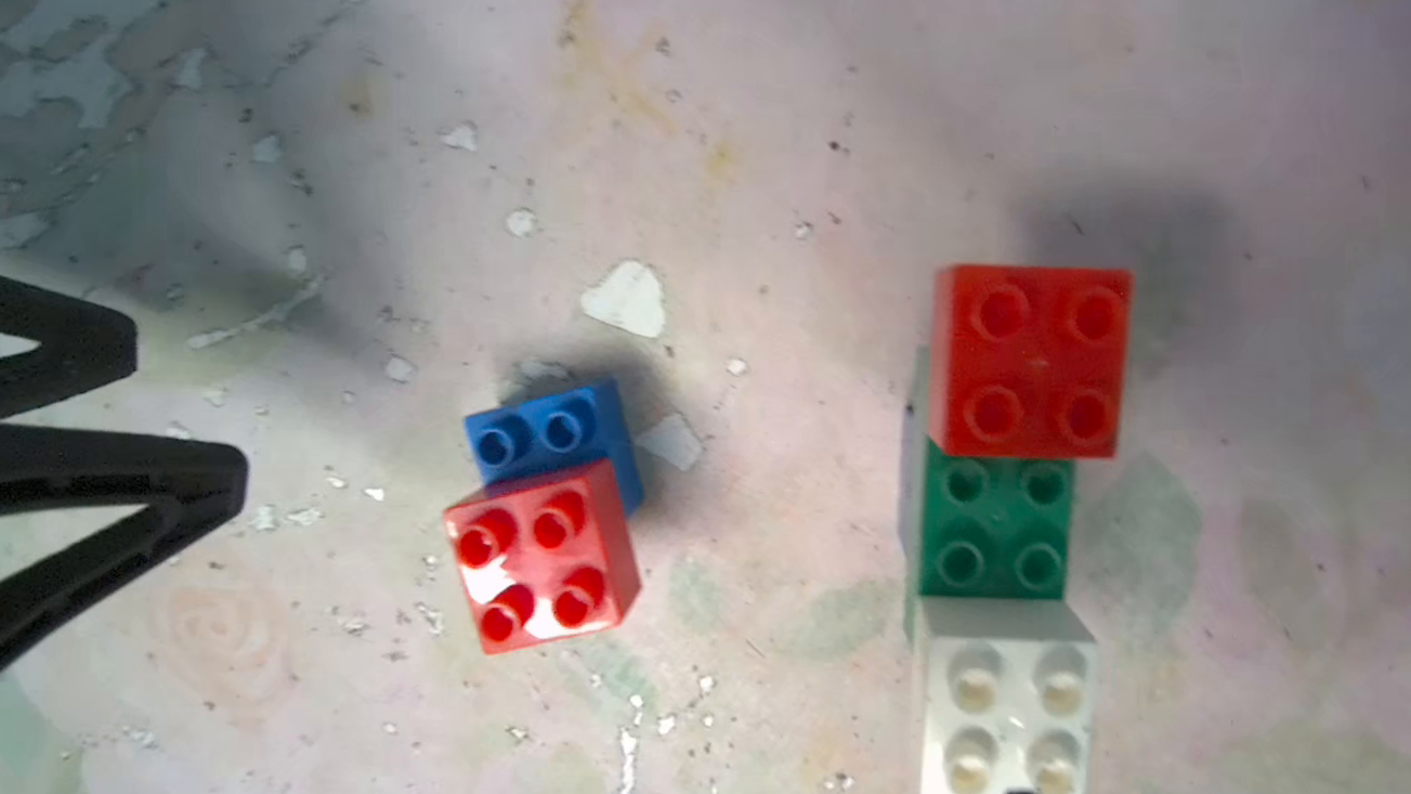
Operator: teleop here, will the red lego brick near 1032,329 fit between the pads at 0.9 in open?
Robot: No
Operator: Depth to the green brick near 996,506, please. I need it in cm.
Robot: 15.0
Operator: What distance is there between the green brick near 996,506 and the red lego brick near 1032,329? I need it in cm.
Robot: 3.9
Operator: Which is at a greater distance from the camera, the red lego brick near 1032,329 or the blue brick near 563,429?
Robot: blue brick
